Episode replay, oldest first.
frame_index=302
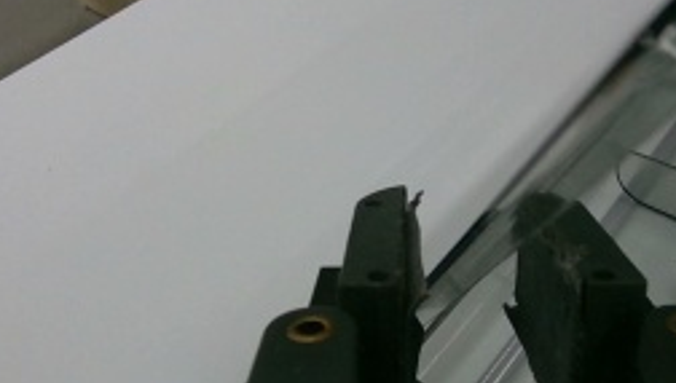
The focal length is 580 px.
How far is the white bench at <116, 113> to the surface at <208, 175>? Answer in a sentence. The surface at <208, 175> lies at a distance from the white bench at <116, 113> of about 9.3 centimeters.
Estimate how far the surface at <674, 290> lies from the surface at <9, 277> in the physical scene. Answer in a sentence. Going straight from the surface at <9, 277> to the surface at <674, 290> covers 27.1 centimeters.
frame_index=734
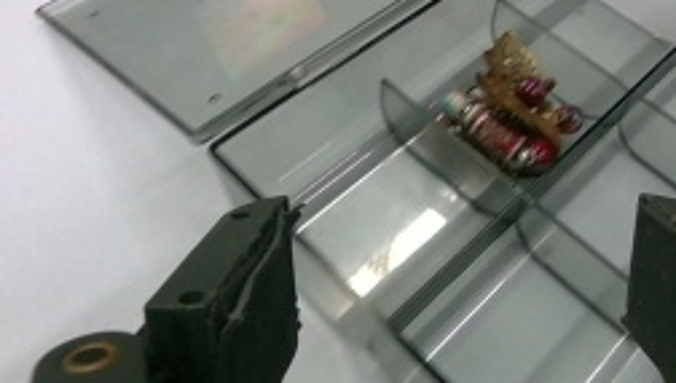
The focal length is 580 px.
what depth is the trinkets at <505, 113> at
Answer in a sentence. The estimated depth of the trinkets at <505, 113> from the camera is 17.4 centimeters.
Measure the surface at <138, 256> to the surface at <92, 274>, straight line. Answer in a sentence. The real-world distance between the surface at <138, 256> and the surface at <92, 274> is approximately 1.4 centimeters.
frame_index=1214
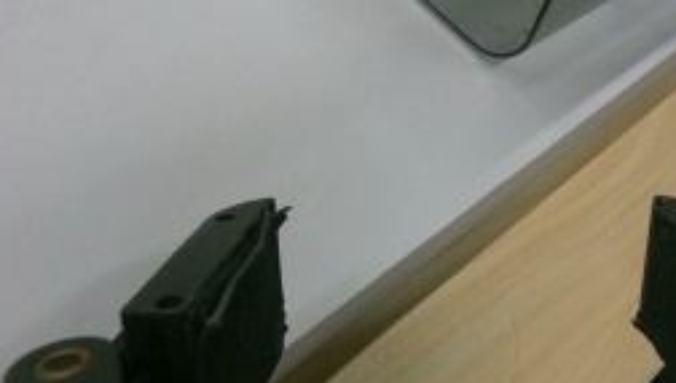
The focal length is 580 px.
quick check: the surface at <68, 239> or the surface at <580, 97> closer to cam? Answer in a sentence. Of the surface at <68, 239> and the surface at <580, 97>, nearest the camera position is the surface at <68, 239>.
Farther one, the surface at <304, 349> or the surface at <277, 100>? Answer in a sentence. Of the surface at <304, 349> and the surface at <277, 100>, the one farther from the camera is the surface at <277, 100>.
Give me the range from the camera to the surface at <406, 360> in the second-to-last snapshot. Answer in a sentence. From where the picture was taken, the surface at <406, 360> in the second-to-last snapshot is about 12.7 centimeters away.
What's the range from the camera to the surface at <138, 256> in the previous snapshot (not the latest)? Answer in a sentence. Seen from the camera, the surface at <138, 256> in the previous snapshot (not the latest) lies at a depth of 18.9 centimeters.
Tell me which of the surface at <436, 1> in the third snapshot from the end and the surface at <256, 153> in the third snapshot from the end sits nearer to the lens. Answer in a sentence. Between the surface at <436, 1> in the third snapshot from the end and the surface at <256, 153> in the third snapshot from the end, the one closer to the camera is the surface at <256, 153> in the third snapshot from the end.
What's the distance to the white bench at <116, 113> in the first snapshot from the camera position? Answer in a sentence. The distance between the lens and the white bench at <116, 113> in the first snapshot is 34.9 centimeters.
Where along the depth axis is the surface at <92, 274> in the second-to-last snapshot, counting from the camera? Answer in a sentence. The surface at <92, 274> in the second-to-last snapshot appears at a camera distance of 18.7 centimeters.
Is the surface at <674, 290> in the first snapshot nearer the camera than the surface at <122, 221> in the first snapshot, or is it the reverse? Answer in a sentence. Weighing the surface at <674, 290> in the first snapshot against the surface at <122, 221> in the first snapshot for camera distance, the nearer is the surface at <674, 290> in the first snapshot.
